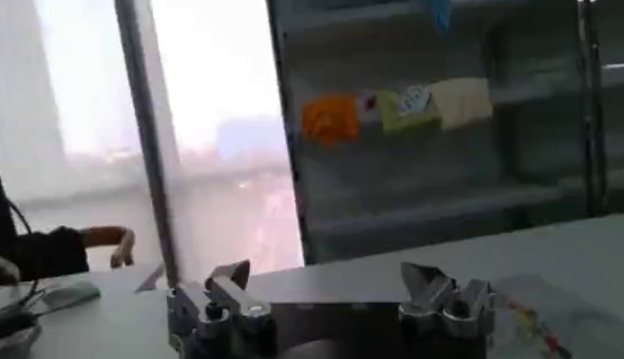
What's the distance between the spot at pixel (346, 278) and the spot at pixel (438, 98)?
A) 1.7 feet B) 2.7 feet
B
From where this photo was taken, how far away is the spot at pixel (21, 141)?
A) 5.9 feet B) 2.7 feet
A
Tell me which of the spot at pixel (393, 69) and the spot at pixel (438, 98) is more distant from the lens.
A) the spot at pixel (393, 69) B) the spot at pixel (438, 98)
A
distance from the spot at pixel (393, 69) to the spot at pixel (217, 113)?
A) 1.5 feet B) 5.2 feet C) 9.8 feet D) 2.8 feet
D
